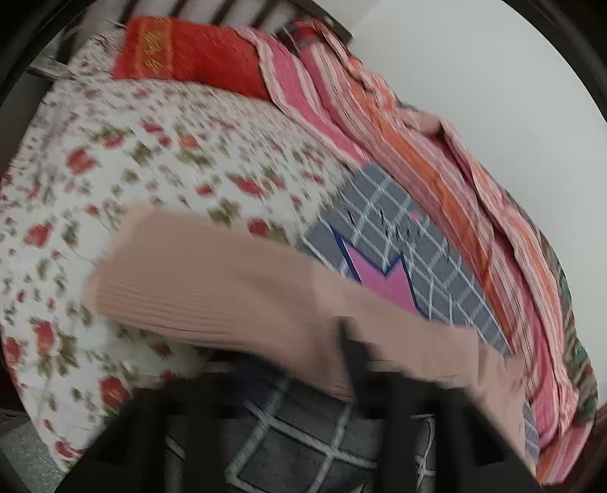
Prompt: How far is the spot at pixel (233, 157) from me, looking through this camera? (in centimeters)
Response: It's about 19.1 centimeters away.

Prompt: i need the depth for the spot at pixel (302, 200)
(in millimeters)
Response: The depth is 207 millimeters.

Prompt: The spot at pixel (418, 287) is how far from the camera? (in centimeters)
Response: Roughly 24.8 centimeters from the viewpoint.

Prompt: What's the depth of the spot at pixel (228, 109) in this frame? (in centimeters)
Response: 26.3 centimeters from the camera.

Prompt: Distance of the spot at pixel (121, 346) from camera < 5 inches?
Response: yes

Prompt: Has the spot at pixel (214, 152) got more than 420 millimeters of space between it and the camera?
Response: no

